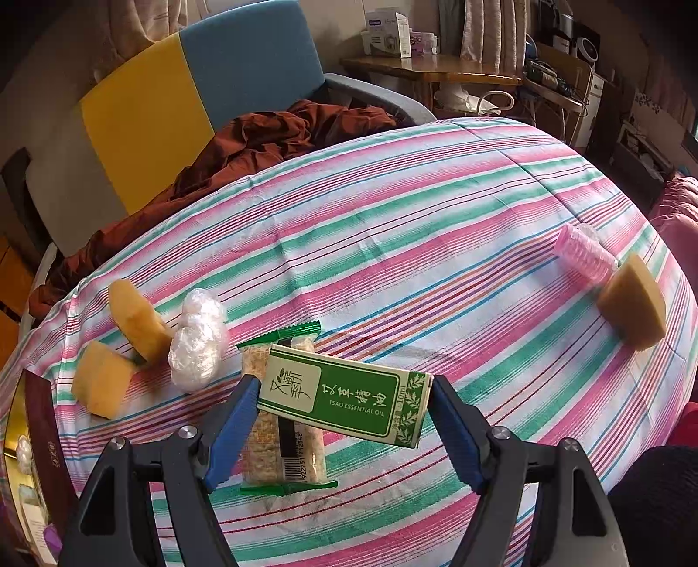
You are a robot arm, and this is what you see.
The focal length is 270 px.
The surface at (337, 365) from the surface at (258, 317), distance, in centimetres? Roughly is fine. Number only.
12
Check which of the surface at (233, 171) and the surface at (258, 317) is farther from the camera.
surface at (233, 171)
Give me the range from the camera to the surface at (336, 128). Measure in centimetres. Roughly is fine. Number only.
44
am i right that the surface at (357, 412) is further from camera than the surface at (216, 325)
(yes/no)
No
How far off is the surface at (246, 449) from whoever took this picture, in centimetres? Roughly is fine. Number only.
14
